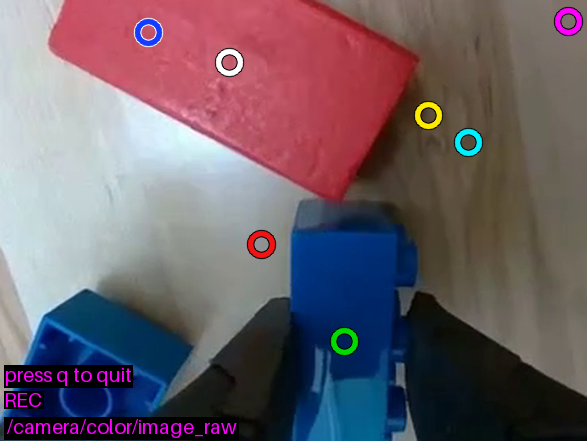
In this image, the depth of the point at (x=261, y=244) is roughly 12.6 centimetres.
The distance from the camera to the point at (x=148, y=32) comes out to 8.9 centimetres.
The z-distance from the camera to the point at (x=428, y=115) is 11.6 centimetres.
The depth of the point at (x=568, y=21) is 10.9 centimetres.
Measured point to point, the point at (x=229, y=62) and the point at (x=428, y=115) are 5.0 centimetres apart.
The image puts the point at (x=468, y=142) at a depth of 11.6 centimetres.
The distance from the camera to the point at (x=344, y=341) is 9.4 centimetres.
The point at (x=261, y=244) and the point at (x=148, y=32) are 5.6 centimetres apart.
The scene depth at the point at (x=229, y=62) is 8.8 centimetres.
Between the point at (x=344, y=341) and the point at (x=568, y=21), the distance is 8.2 centimetres.
